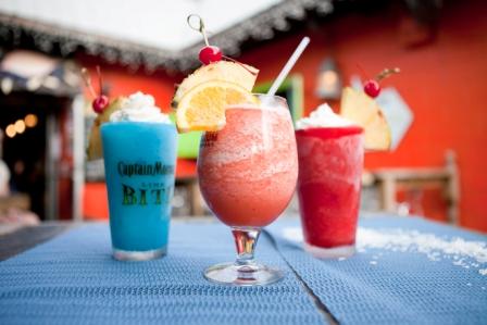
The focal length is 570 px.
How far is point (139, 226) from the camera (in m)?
0.58
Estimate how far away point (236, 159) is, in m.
0.54
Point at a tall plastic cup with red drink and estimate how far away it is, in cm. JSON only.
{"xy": [329, 182], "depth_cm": 62.1}
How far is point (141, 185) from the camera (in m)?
0.58
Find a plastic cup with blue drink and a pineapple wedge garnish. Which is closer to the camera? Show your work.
Plastic cup with blue drink: at (138, 177), depth ≈ 58.2 cm
Pineapple wedge garnish: at (366, 117), depth ≈ 65.5 cm
Compare the depths: 58.2 < 65.5
Closer: plastic cup with blue drink
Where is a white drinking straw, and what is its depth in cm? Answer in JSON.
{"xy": [288, 65], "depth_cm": 57.4}
